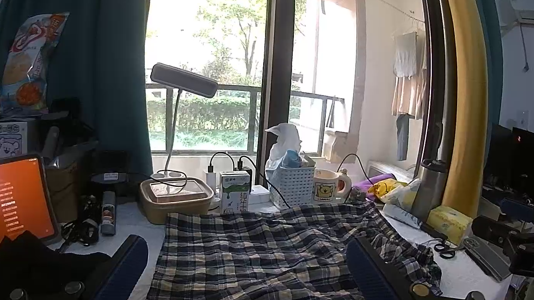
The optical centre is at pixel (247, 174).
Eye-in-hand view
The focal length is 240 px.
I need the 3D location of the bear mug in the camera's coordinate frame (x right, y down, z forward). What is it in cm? (22.9, 4.6, 63.7)
